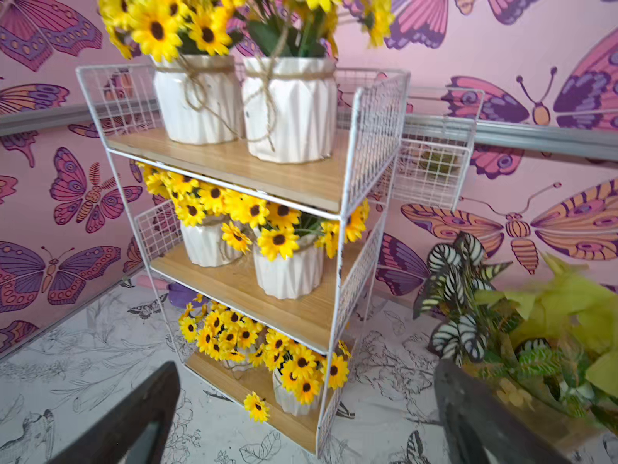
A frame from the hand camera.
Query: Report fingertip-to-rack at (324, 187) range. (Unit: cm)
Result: 13.3
